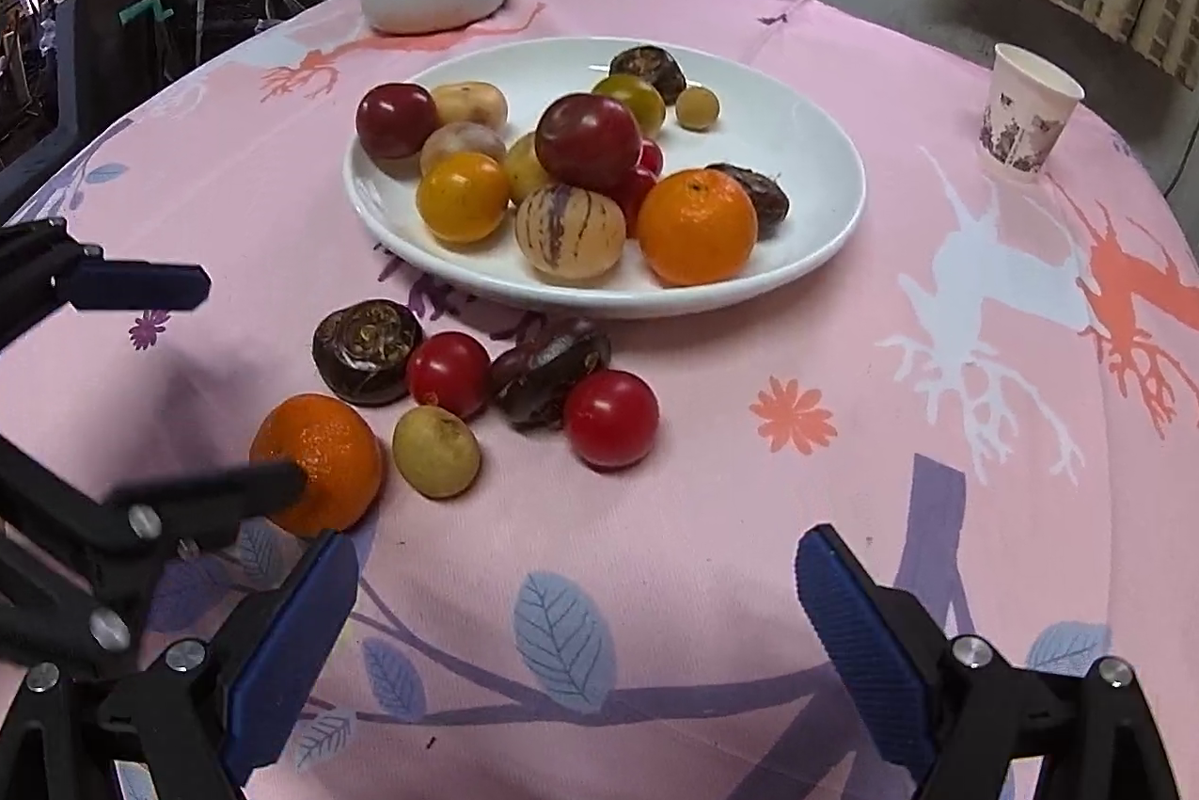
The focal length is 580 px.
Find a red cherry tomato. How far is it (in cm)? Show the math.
Pixel: (611, 416)
Edge pixels: (611, 369), (611, 469)
Apparent size = 469 − 369 = 100 px
Physical size ≈ 3.1 cm
Distance = focal length × physical size / apparent size = 580 × 3.1 / 100 = 18.0 cm
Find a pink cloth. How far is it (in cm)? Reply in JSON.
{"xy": [1002, 391], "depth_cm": 20.3}
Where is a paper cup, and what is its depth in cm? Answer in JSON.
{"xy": [1034, 97], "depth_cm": 25.6}
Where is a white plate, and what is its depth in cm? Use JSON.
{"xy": [773, 131], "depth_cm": 30.2}
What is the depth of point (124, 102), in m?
1.26
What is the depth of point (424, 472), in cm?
17.1
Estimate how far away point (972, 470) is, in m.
0.18
